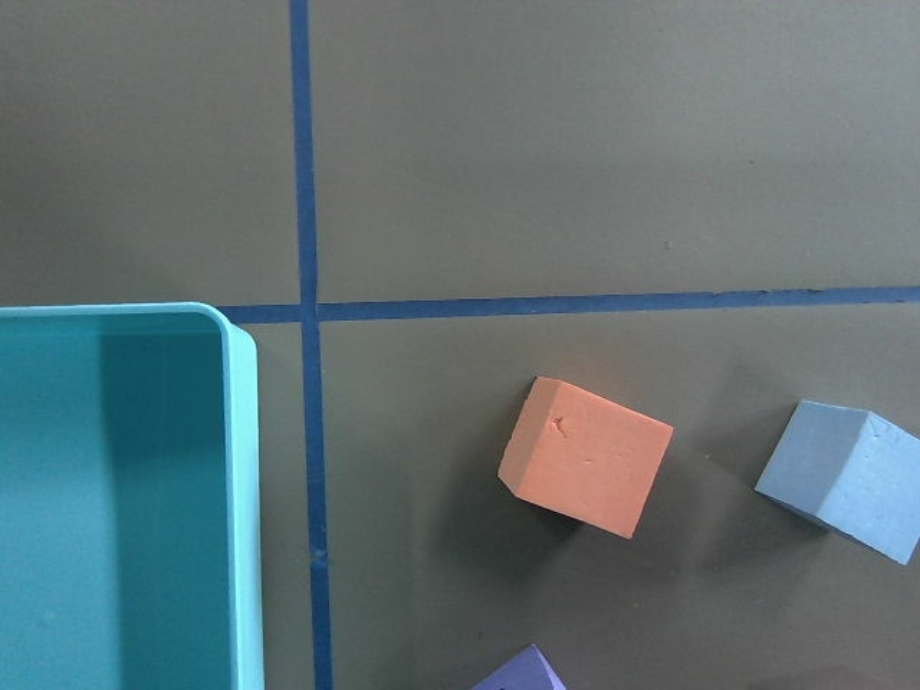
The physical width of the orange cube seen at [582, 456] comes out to 8 cm.
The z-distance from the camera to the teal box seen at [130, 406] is 35 cm.
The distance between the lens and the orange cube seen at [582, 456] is 33 cm.
